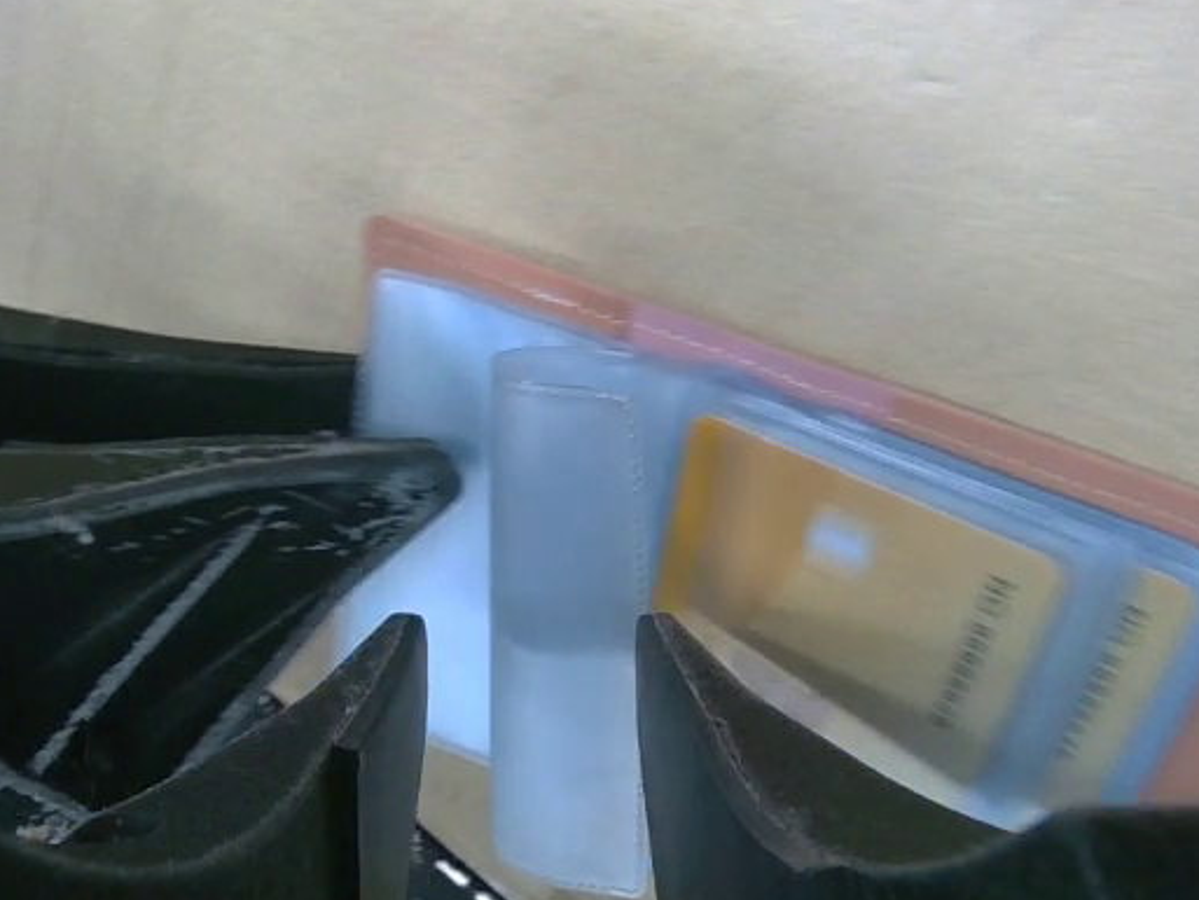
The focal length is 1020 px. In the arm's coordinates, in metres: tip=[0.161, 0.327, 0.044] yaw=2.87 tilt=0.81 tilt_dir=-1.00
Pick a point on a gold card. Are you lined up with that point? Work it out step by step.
Gold card: at (875, 592)
Where the gripper would land if lowered vertically: (631, 569)
Gap right in the picture ≈ 0.038 m
Gap up in the picture ≈ 0.005 m, after correcting for the viewing angle (in raw pixels, the point is below the landing spot)
Picture right, in the arm's axes = (cos(yaw), sin(yaw)) = (cos(2.87), sin(2.87)) = (-0.963, 0.268)
Picture up, in the arm's axes = (-sin(yaw), cos(yaw)) = (-0.268, -0.963)
Move = gap right × picture right + gap up × picture up = 0.038 × (-0.963, 0.268) + 0.005 × (-0.268, -0.963) = (-0.038, 0.005) m
Goal = tip + move = (0.161, 0.327) + (-0.038, 0.005) = (0.123, 0.332) m
Distance to move = √((-0.038)² + 0.005²) = 0.038 m
Lined up (within 0.02 m)? 0.038 ≥ 0.02, so no
